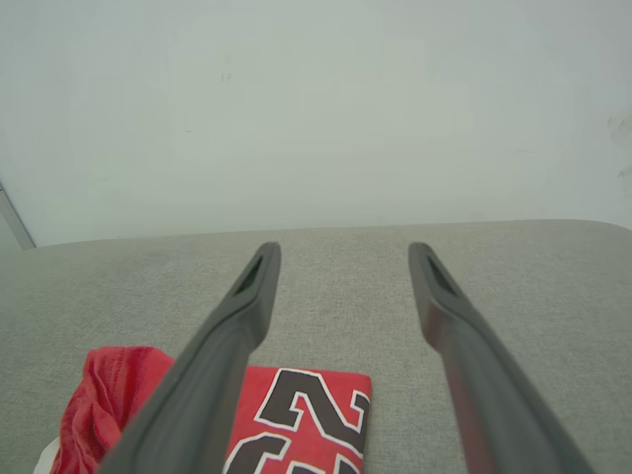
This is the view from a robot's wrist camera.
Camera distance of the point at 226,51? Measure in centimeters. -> 60.8 centimetres.
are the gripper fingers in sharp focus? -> No, they're blurry compared with the surface behind them.
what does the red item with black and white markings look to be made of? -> It looks like soft fabric.
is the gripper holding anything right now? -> no, nothing between the fingers
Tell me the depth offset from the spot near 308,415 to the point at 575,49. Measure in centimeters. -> 28.1 centimetres.
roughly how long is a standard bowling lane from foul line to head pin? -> 60 feet, about 18.3 m
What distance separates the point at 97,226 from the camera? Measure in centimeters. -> 84.7 centimetres.
